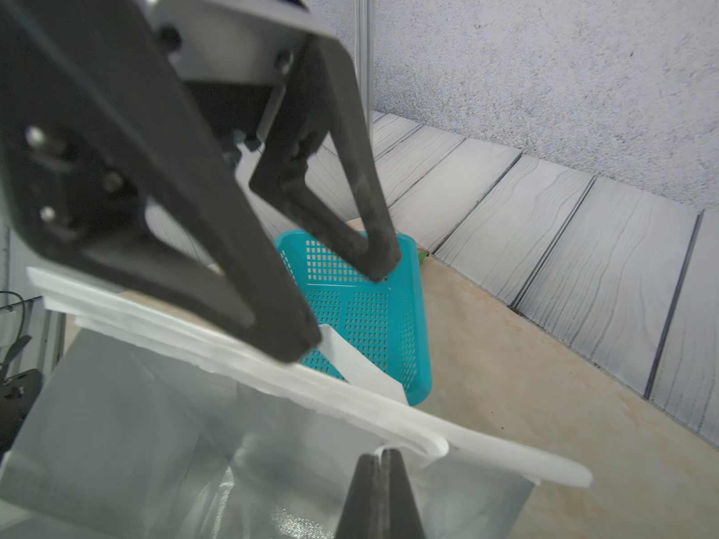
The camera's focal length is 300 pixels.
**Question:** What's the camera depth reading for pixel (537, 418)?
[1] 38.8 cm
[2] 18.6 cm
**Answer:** 1

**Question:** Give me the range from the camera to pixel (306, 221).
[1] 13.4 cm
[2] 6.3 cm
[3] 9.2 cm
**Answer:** 1

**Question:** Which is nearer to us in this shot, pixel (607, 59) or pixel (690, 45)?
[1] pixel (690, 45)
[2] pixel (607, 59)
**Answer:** 1

